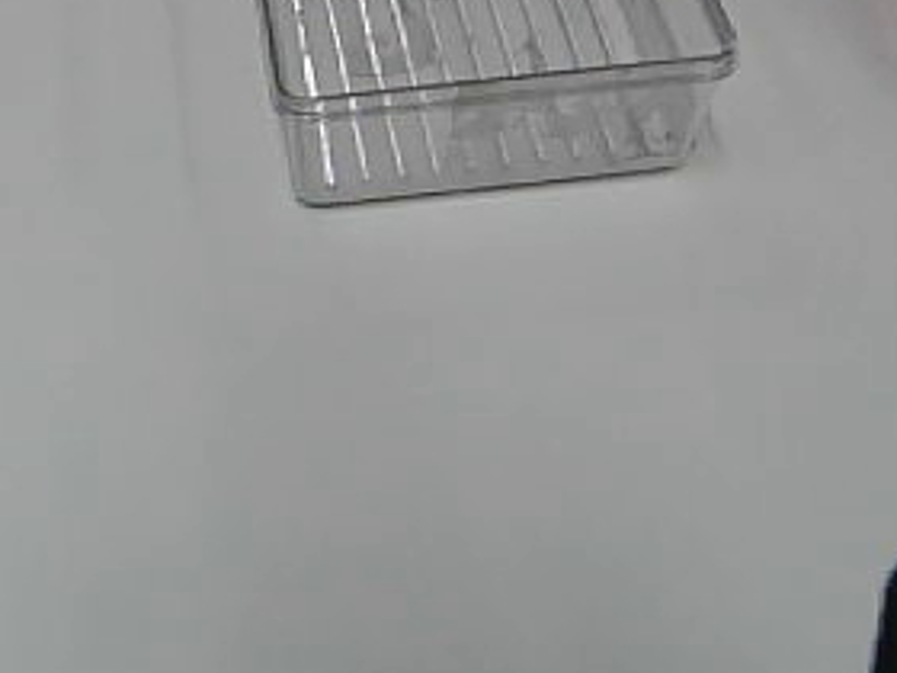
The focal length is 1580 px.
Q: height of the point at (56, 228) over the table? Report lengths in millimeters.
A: ~0 mm.
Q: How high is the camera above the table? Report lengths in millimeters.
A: ~356 mm.
